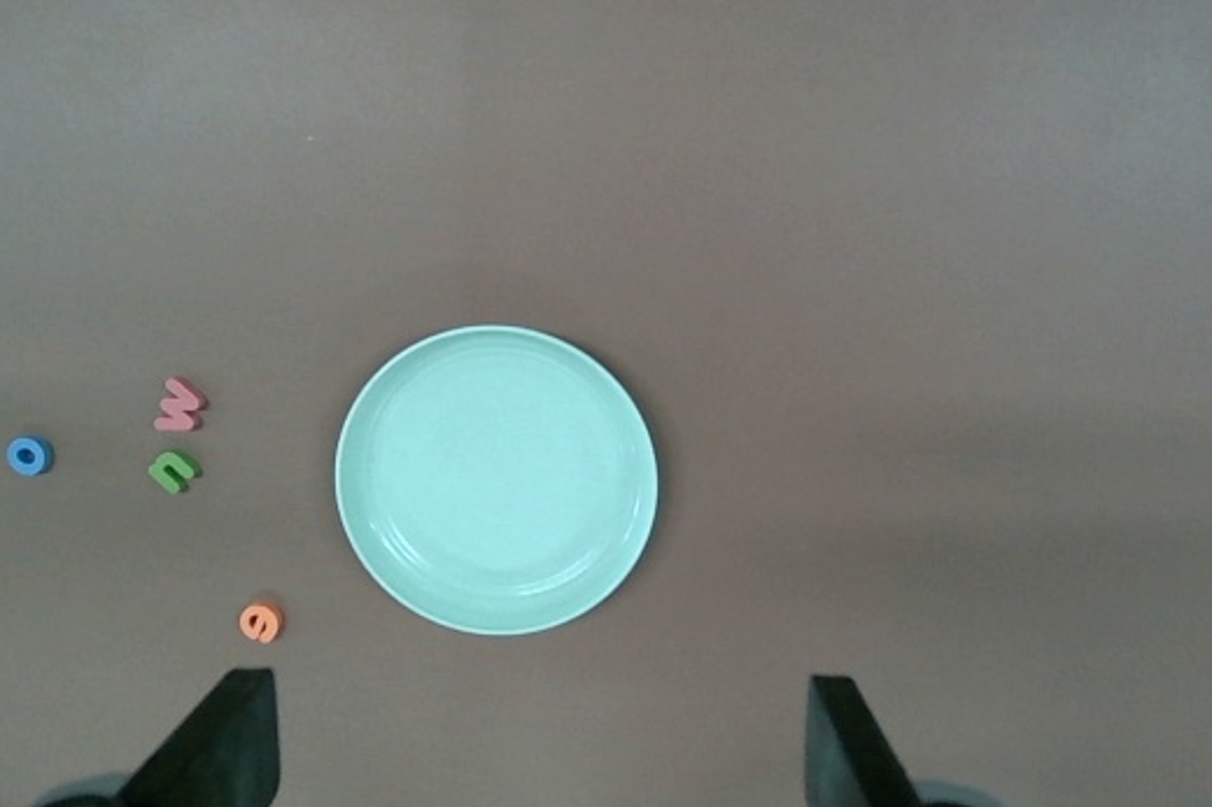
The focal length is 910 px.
Planning a pinch grasp on the blue plate at (492, 458): how wide is it? Measure in mm. Roughly is fine.

198 millimeters.

